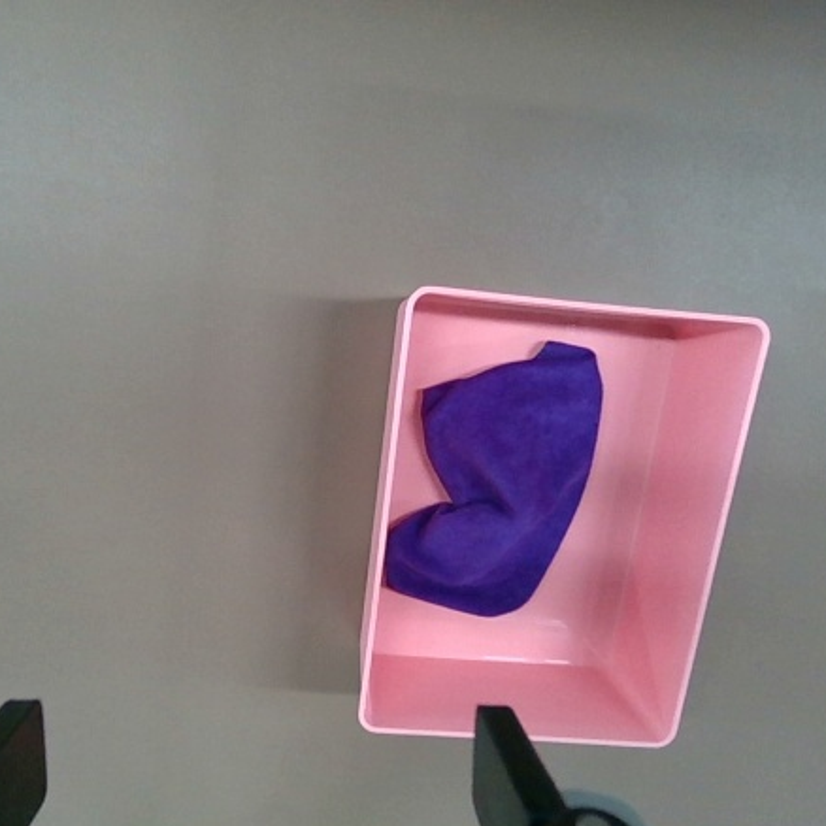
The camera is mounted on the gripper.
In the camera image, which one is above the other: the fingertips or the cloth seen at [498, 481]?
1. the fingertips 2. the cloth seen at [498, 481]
2
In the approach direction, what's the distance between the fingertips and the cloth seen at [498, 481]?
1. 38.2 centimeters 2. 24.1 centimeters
1
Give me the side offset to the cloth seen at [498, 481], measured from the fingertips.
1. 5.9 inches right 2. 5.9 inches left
1
